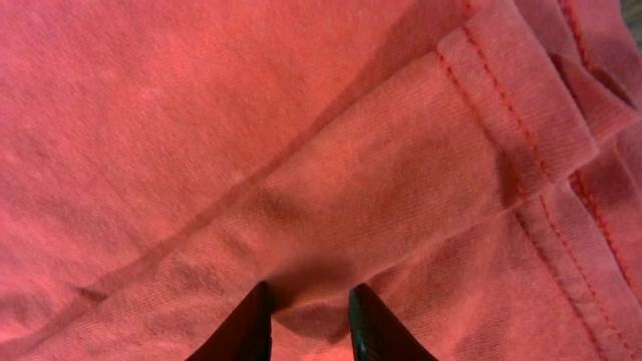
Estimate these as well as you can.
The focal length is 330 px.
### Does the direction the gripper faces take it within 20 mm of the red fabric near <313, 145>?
no

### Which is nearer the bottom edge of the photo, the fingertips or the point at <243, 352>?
the point at <243, 352>

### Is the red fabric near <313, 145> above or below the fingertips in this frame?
above

